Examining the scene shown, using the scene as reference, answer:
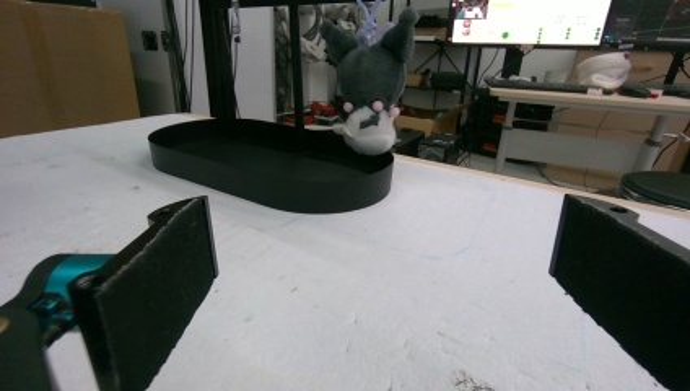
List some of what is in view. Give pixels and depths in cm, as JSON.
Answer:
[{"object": "grey plush toy", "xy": [370, 80], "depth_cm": 32.8}, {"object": "black oval tray", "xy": [244, 153], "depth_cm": 44.6}]

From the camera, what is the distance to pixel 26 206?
29.3 cm

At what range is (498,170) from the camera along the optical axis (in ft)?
5.810

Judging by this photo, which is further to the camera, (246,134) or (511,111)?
(511,111)

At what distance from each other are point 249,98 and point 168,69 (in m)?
0.555

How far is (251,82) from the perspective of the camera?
2388mm

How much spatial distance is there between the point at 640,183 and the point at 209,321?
1.197 metres

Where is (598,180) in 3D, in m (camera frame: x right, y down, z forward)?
(1.399, -0.082, 1.942)

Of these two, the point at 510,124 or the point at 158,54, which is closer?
the point at 510,124

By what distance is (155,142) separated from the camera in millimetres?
417

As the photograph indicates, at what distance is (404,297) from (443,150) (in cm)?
158.5

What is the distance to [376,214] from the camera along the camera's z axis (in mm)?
304

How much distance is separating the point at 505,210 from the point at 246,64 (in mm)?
2317

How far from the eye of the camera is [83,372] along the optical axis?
0.151m

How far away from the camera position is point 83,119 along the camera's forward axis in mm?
1680

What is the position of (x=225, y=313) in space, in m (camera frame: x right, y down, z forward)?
(-0.063, 0.063, 0.187)

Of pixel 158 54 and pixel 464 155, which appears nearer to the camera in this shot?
pixel 158 54

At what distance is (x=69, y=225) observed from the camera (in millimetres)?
265
